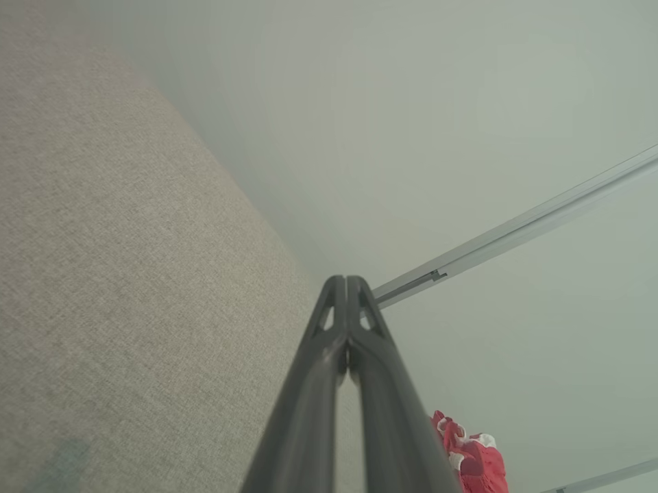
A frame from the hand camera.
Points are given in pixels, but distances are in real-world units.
distance point column 497, row 153 and point column 637, row 94
Roughly is fine. 259 mm
how far away is point column 497, row 153 from the camera in this shot
Roughly is fine. 619 mm
Which of point column 183, row 438 or point column 552, row 170 is the shorter distance from the camera? point column 183, row 438
Can you tell how far point column 345, row 163 is from the camera? Roughly is fine. 644 mm
